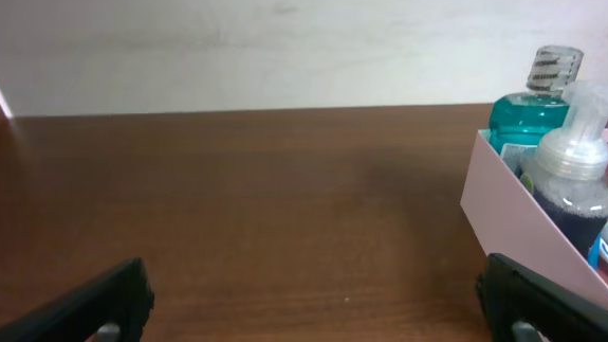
Would you say the mouthwash bottle located at (530, 112) is less than 40 cm from the gripper's fingertips?

yes

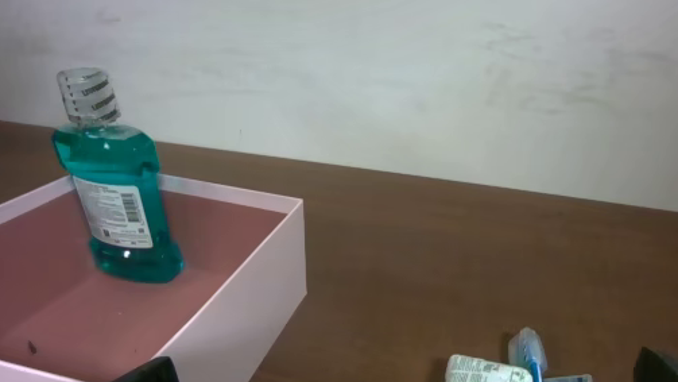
Would you say the teal bottle is less than 60 cm from the gripper's fingertips?

yes

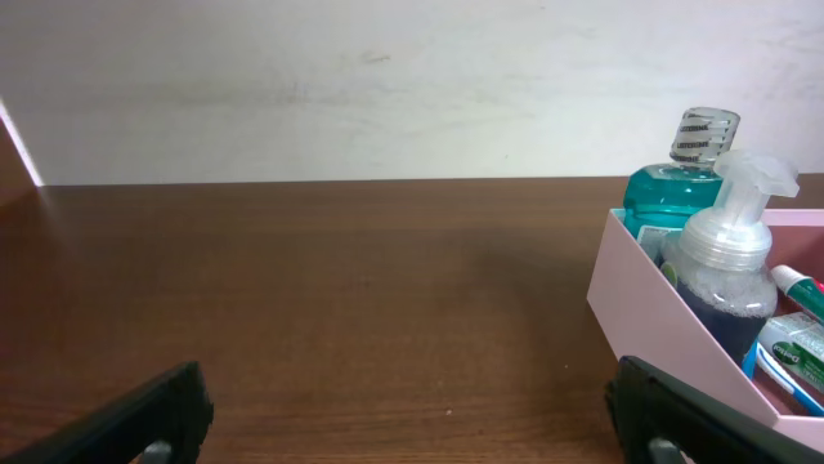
Would you say the mouthwash bottle located at (674, 187) is less than 50 cm from the gripper's fingertips?

yes

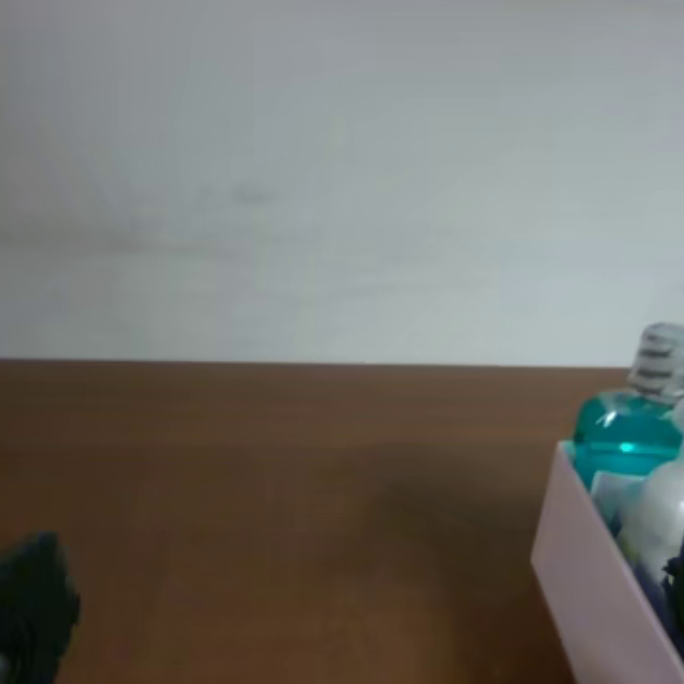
Would you say the mouthwash bottle is less than 42 cm from the gripper's fingertips?

yes

